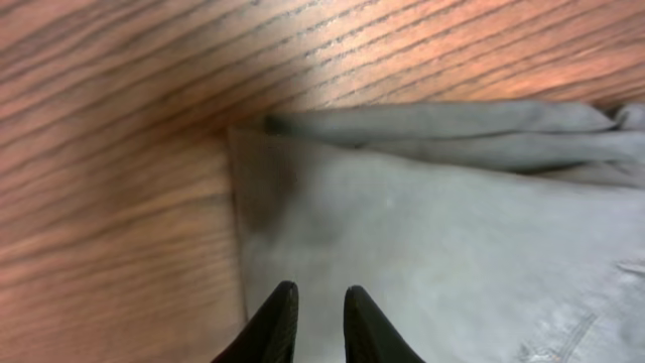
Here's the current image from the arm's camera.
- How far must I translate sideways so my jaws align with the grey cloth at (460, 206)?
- right by 6.6 cm
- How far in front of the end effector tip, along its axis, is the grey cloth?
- 6.6 cm
